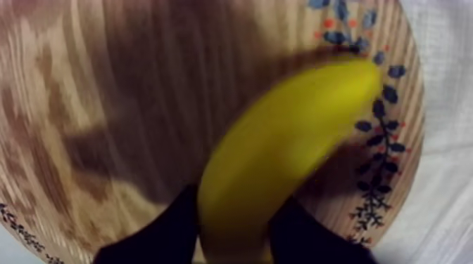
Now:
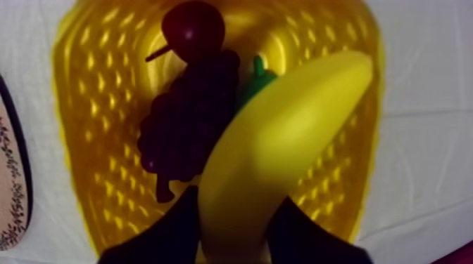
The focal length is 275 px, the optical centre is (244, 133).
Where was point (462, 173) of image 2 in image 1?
out of view
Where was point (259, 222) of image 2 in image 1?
on the gripper
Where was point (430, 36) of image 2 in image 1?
out of view
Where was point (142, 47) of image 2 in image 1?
out of view
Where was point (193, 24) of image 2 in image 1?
out of view
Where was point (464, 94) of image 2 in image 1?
out of view
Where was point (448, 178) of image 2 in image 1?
out of view
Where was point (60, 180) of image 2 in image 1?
[426, 209]
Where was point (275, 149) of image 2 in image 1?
moved
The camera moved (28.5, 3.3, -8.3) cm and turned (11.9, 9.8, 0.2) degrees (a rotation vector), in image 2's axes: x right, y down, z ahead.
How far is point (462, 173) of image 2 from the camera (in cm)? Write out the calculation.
Same point in image 1: out of view, so can't triangulate
Depth by eye: about 31.7 cm
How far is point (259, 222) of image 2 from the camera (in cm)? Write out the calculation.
Same point in image 1: it moves with the camera, so can't triangulate
Depth by eye: about 9.6 cm
